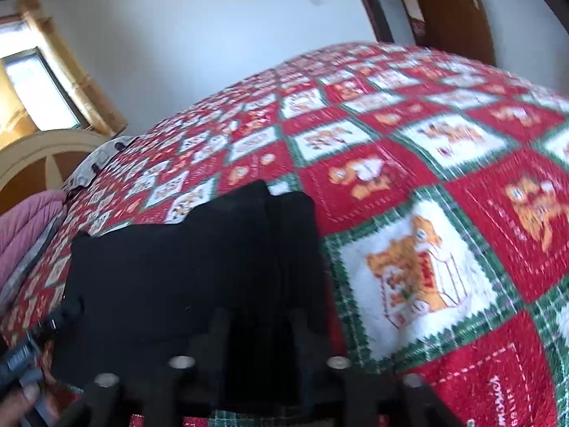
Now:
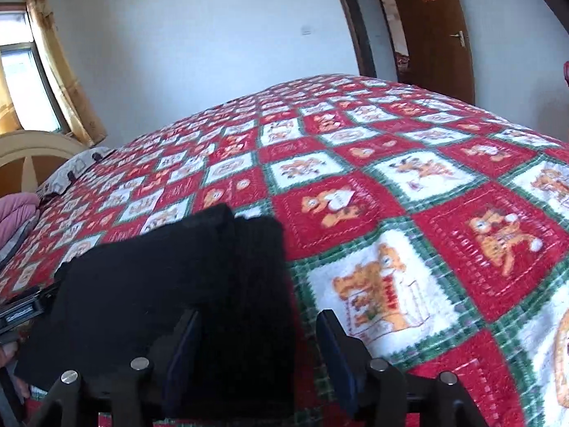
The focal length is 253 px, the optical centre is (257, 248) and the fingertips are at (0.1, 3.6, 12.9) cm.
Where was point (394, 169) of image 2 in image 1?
[422, 135]
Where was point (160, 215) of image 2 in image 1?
[186, 197]
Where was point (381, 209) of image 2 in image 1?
[412, 178]
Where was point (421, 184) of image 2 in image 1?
[452, 150]
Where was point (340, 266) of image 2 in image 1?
[373, 241]
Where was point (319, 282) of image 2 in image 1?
[351, 259]
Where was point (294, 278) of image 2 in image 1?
[326, 255]
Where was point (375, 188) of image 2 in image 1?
[404, 156]
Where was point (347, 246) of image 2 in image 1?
[379, 219]
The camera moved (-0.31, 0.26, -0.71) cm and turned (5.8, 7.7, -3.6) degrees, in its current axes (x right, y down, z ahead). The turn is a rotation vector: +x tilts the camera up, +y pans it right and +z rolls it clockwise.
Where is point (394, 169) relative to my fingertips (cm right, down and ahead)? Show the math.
In image 1: (422, 135)
Lens distortion: too large to triangulate
Depth by eye ≈ 19.9 cm
Right of the camera ≈ 12.6 cm
Down from the camera ≈ -7.2 cm
From the fingertips = (right, down, depth) − fingertips = (12.6, -7.2, 19.9) − (0.1, 3.6, 12.9) = (12.5, -10.8, 7.0) cm
Between the fingers? no
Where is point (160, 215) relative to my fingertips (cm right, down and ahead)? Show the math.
In image 1: (186, 197)
Lens distortion: small
Without the rotation = (186, 197) rotated by (-5.8, -7.7, 3.6) degrees = (152, 216)
Disparity in x = 152 − 160 = -8 px, too small to triangulate
Depth by eye ≈ 33.2 cm
Right of the camera ≈ -13.4 cm
Down from the camera ≈ -4.5 cm
From the fingertips = (right, down, depth) − fingertips = (-13.4, -4.5, 33.2) − (0.1, 3.6, 12.9) = (-13.5, -8.1, 20.3) cm
Between the fingers? no
